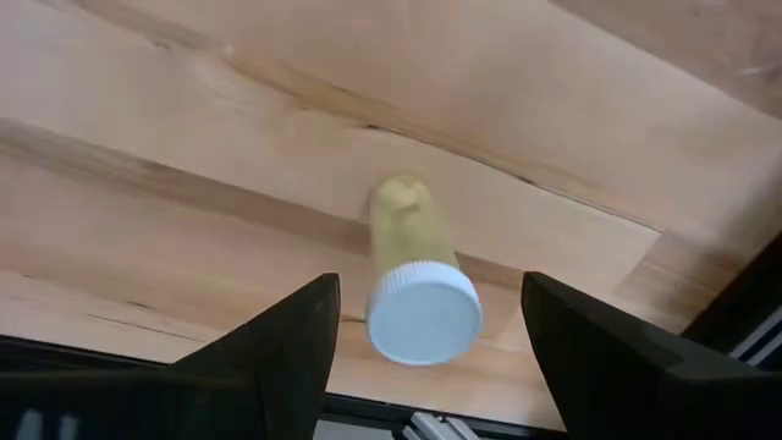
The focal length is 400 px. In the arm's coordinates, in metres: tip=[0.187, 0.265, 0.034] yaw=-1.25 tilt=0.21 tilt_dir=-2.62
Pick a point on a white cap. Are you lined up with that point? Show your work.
White cap: at (425, 314)
Going straight down, the gripper lands at: (437, 286)
Offset right in the picture ≈ -0.006 m
Offset up in the picture ≈ 0.010 m, ignoring height (the point only appears below the landing spot because of the viewpoint)
Picture right, in the arm's axes = (cos(yaw), sin(yaw)) = (cos(-1.25), sin(-1.25)) = (0.315, -0.949)
Picture up, in the arm's axes = (-sin(yaw), cos(yaw)) = (0.949, 0.315)
Move = offset right × picture right + offset up × picture up = -0.006 × (0.315, -0.949) + 0.010 × (0.949, 0.315) = (0.008, 0.009) m
Goal = tip + move = (0.187, 0.265) + (0.008, 0.009) = (0.195, 0.274) m
Length of the move = √(0.008² + 0.009²) = 0.012 m
Lined up (within 0.02 m)? 0.012 < 0.02, so yes
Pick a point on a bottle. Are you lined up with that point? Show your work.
Bottle: at (409, 245)
Going straight down, the gripper lands at: (437, 286)
Offset right in the picture ≈ -0.009 m
Offset up in the picture ≈ 0.015 m
Picture right, in the arm's axes = (cos(yaw), sin(yaw)) = (cos(-1.25), sin(-1.25)) = (0.315, -0.949)
Picture up, in the arm's axes = (-sin(yaw), cos(yaw)) = (0.949, 0.315)
Move = offset right × picture right + offset up × picture up = -0.009 × (0.315, -0.949) + 0.015 × (0.949, 0.315) = (0.011, 0.013) m
Goal = tip + move = (0.187, 0.265) + (0.011, 0.013) = (0.198, 0.278) m
Length of the move = √(0.011² + 0.013²) = 0.017 m
Lined up (within 0.02 m)? 0.017 < 0.02, so yes
